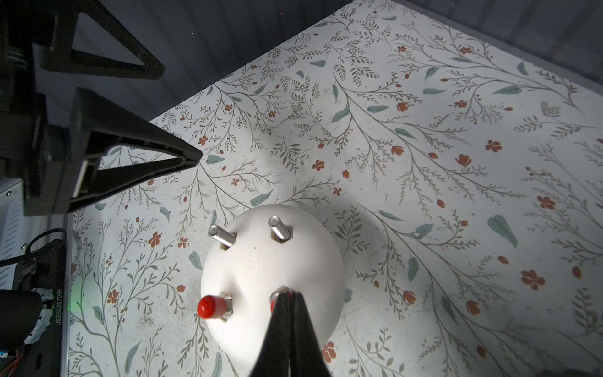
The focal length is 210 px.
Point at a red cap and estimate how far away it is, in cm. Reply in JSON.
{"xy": [212, 304], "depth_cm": 11.6}
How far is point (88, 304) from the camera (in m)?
0.27
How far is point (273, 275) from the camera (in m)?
0.12
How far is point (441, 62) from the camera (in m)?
0.33
